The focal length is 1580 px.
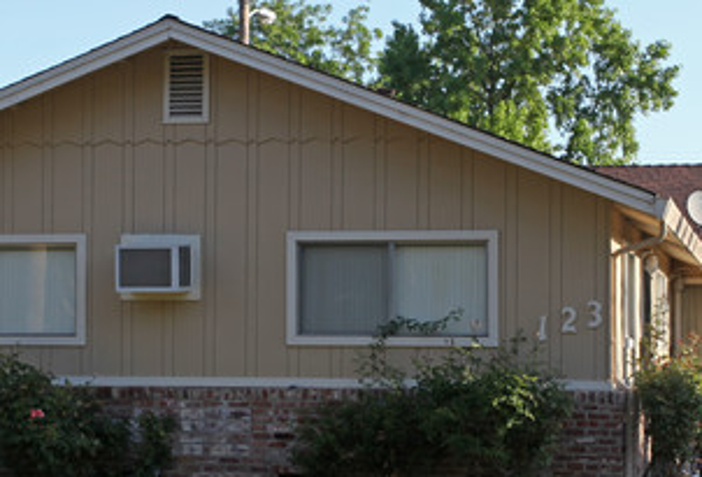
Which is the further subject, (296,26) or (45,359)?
(296,26)

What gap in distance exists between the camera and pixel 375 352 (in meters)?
14.9

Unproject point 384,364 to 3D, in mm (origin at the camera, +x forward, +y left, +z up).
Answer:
(14902, -317, -1183)

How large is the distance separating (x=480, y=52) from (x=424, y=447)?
26839 mm

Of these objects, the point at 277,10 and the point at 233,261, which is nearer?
the point at 233,261

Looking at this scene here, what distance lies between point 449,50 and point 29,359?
85.9ft

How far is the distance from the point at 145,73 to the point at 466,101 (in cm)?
2491

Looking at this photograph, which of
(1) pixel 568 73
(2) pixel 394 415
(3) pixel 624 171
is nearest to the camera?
(2) pixel 394 415

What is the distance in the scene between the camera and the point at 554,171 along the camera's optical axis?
14490mm

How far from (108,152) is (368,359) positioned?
131 inches

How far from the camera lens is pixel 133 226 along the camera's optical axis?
15489 mm

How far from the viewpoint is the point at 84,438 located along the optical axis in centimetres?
1476

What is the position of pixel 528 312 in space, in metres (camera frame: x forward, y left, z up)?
(14.83, -1.66, -0.70)

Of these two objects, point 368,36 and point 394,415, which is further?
point 368,36

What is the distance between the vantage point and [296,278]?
49.8ft

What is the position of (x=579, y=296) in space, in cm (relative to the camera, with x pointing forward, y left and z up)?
(1474, -213, -54)

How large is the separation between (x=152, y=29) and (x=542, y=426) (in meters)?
5.25

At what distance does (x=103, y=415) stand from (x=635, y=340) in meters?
5.83

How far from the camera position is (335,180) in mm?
15202

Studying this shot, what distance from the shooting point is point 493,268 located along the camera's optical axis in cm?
1487

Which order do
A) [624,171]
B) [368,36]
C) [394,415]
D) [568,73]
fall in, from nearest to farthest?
[394,415]
[624,171]
[568,73]
[368,36]

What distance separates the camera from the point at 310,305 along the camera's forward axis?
15.2m

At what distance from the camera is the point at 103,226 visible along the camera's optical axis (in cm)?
1554
